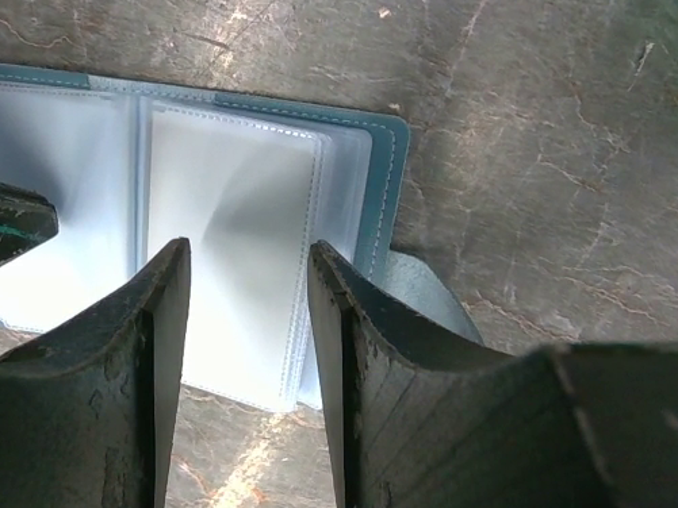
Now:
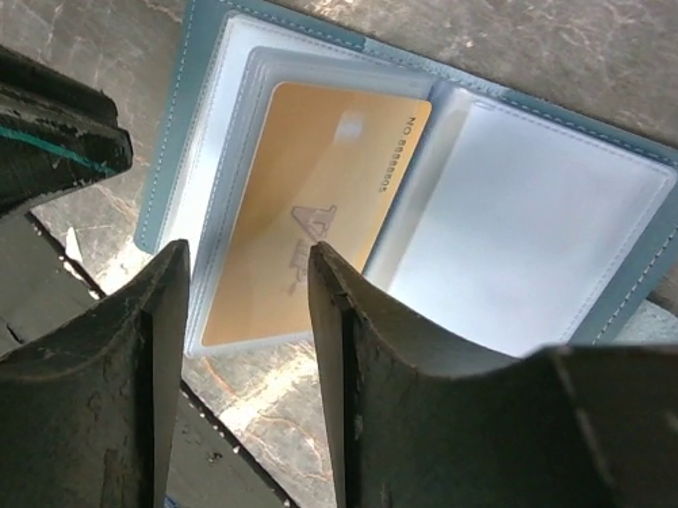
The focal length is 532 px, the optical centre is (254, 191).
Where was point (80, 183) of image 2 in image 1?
moved
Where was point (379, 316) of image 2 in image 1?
on the gripper
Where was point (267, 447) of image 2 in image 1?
hidden
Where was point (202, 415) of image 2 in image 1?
hidden
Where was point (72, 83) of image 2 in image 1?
moved
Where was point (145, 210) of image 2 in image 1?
out of view
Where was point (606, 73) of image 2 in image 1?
[287, 38]
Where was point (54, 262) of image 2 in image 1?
out of view
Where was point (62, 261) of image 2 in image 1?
out of view
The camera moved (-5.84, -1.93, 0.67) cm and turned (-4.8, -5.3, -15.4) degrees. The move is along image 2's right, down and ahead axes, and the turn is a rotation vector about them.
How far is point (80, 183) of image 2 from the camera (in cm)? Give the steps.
Same point in image 1: it moved, so can't triangulate
Estimated depth ≈ 14.2 cm
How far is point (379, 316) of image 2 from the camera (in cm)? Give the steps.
Same point in image 1: it moves with the camera, so can't triangulate
Estimated depth ≈ 9.1 cm
